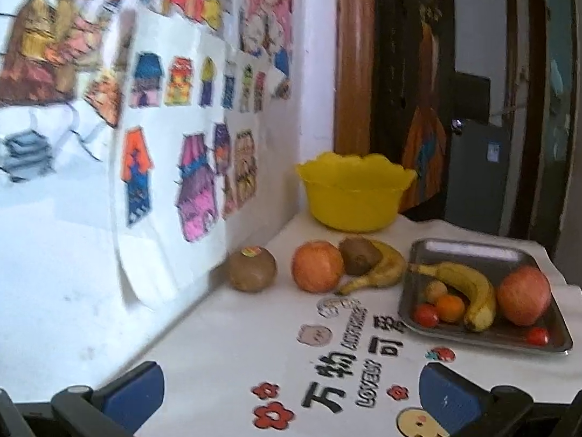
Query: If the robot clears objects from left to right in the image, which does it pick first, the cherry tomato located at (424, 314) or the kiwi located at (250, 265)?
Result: the kiwi
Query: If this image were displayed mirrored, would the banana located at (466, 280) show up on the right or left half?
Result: left
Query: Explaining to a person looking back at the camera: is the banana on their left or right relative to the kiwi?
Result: left
